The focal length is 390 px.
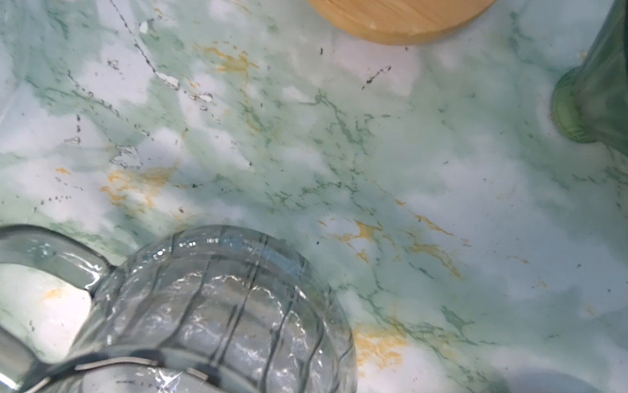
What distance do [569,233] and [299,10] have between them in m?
0.150

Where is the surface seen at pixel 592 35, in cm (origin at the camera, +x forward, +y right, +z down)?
(17.2, 12.0, -6.5)

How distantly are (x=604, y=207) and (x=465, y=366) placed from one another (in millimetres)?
90

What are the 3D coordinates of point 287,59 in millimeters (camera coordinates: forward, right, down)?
(168, -11, -55)

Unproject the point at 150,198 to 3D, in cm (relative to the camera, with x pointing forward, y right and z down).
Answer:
(16.7, -7.1, 0.1)

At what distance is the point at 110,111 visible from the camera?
0.545ft

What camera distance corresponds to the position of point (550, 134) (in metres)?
0.172

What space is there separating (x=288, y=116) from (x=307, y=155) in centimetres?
1.8

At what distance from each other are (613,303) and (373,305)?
4.25 inches

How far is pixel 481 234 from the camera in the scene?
0.562ft

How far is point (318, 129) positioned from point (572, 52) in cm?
11.3

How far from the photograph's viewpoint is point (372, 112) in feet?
0.556

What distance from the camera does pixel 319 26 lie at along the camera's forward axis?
6.64 inches

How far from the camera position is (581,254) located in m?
0.173

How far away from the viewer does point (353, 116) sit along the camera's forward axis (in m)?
0.169

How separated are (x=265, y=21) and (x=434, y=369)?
162 millimetres

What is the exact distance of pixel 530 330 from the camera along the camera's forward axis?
17.2cm

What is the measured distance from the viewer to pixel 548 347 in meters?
0.173
